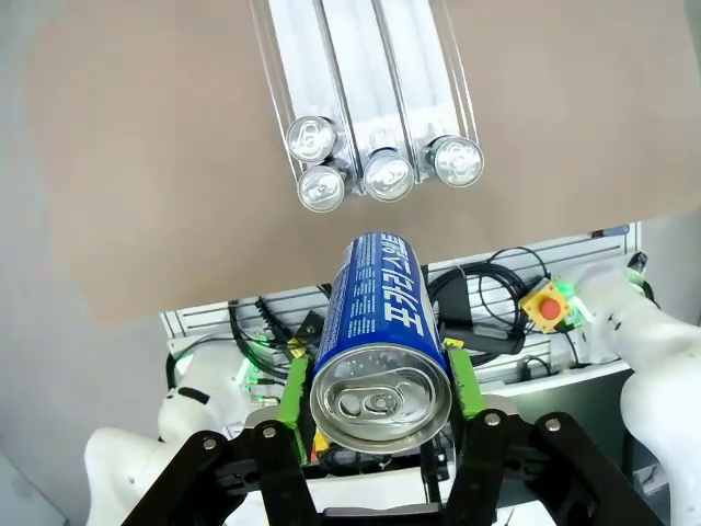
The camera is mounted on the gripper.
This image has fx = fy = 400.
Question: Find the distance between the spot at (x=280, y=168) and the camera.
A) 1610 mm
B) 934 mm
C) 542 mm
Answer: C

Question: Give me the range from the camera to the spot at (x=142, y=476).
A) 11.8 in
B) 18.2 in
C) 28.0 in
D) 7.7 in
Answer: B

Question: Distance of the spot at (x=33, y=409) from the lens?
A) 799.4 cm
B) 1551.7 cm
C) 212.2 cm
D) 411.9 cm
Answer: C

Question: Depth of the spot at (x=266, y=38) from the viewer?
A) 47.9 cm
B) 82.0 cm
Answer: A

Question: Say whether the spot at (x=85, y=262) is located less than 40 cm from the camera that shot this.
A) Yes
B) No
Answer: B

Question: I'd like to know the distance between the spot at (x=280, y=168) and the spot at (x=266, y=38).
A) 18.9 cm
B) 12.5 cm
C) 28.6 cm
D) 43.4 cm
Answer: A

